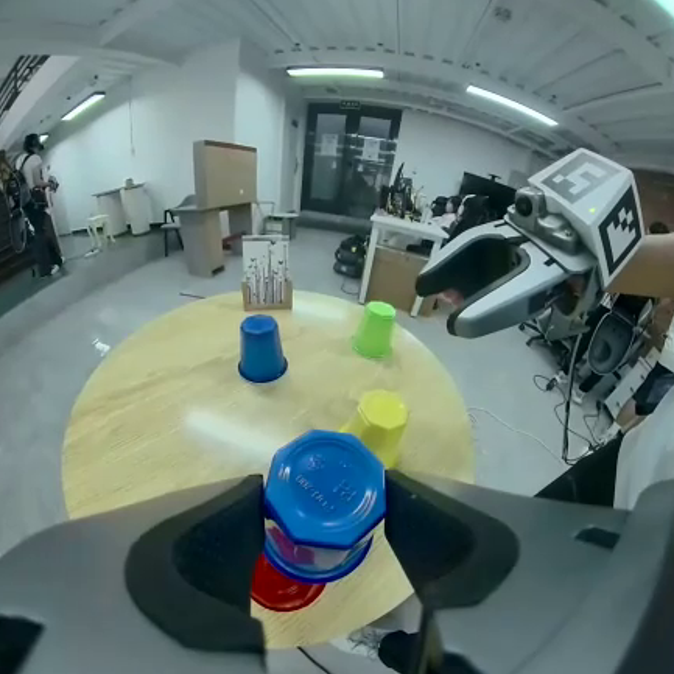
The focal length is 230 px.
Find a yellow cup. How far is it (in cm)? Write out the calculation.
Pixel: (379, 424)
Edge pixels: (358, 403), (401, 440)
Size in the image = sqrt((401 - 358)^2 + (440 - 403)^2) = 57 px
Real size: about 5.4 cm
Distance from the camera = focal length * real size / size in the image = 230 * 5.4 / 57 = 21.8 cm
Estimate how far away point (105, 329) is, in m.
1.525
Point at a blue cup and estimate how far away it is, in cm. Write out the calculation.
Pixel: (260, 363)
Edge pixels: (263, 315), (263, 382)
Size in the image = 382 - 315 = 67 px
Real size: about 9.2 cm
Distance from the camera = focal length * real size / size in the image = 230 * 9.2 / 67 = 31.6 cm
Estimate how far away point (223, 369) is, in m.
0.339
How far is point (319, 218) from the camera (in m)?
4.322
